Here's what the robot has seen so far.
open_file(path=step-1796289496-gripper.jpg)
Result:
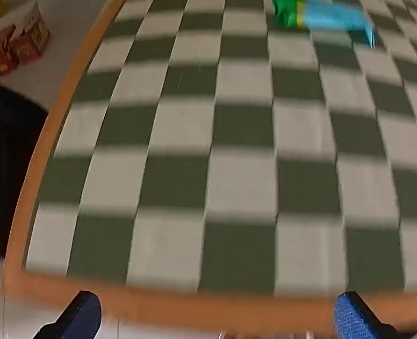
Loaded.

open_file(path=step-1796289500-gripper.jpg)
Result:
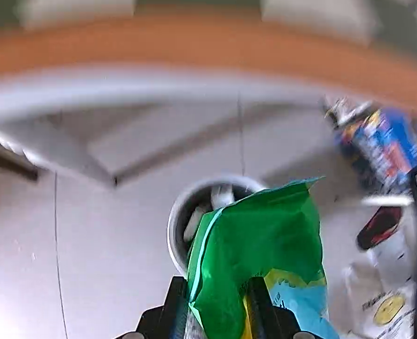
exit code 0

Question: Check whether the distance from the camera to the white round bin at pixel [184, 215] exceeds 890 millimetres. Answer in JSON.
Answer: {"answer": false}

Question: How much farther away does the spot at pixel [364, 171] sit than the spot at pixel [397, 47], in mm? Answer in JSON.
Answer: {"answer_mm": 701}

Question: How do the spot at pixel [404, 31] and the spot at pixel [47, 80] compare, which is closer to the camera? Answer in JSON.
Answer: {"answer": "spot at pixel [47, 80]"}

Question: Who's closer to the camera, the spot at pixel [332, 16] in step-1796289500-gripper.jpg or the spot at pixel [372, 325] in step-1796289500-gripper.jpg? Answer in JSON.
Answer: {"answer": "spot at pixel [332, 16] in step-1796289500-gripper.jpg"}

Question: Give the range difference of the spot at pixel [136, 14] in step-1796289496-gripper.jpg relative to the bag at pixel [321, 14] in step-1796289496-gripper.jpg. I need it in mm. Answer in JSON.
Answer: {"answer_mm": 89}

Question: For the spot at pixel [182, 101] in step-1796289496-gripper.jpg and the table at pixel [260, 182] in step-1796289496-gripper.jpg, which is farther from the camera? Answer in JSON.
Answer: {"answer": "spot at pixel [182, 101] in step-1796289496-gripper.jpg"}

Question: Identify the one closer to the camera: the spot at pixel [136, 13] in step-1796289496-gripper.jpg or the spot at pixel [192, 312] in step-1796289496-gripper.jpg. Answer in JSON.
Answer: {"answer": "spot at pixel [192, 312] in step-1796289496-gripper.jpg"}

